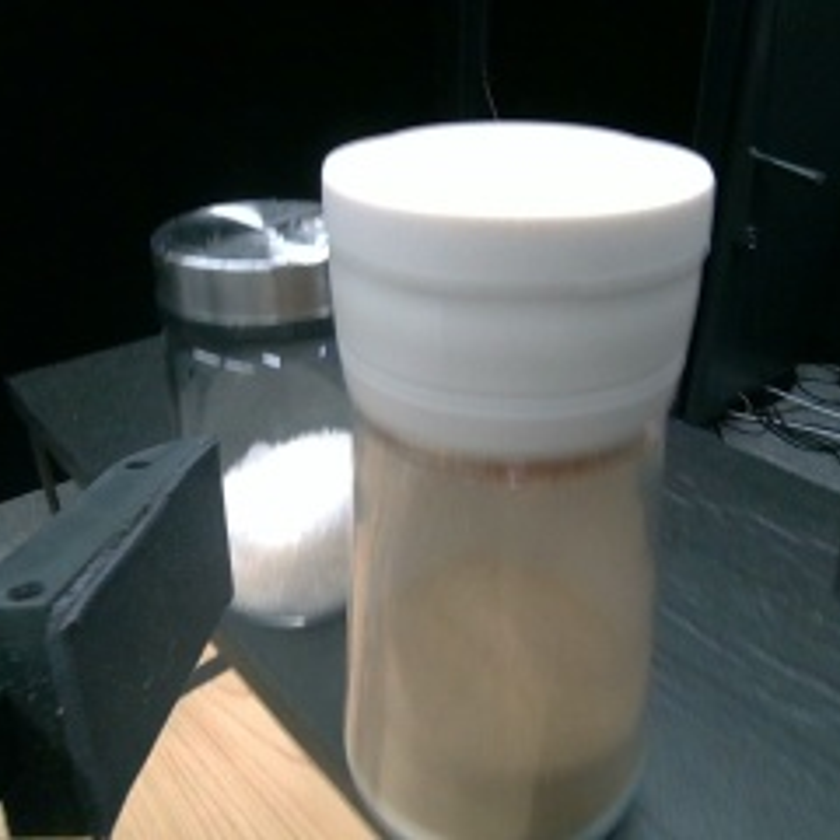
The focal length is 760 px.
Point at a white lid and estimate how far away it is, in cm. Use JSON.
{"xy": [519, 229], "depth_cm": 9.6}
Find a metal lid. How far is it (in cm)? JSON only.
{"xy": [236, 253], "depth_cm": 18.3}
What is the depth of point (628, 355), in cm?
10.6
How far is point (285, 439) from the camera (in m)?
0.19
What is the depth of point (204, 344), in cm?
18.3
